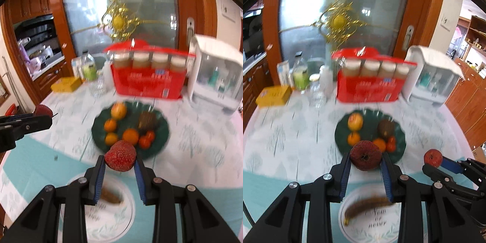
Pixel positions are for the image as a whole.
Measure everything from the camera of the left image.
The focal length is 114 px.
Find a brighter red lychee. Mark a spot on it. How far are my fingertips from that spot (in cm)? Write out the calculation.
Where the fingertips would meet: at (120, 160), depth ≈ 12.9 cm
Brighter red lychee: at (120, 158), depth ≈ 10.5 cm
Ahead = object depth - fingertip depth = 10.5 - 12.9 = -2.4 cm
Right of the fingertips ≈ 0.0 cm
Down from the fingertips ≈ -0.9 cm
Total distance = √(ahead² + right² + down²) = √((-2.4)² + 0.0² + (-0.9)²) = 2.6 cm
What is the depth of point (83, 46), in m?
0.54
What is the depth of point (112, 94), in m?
0.51
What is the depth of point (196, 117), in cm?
37.1
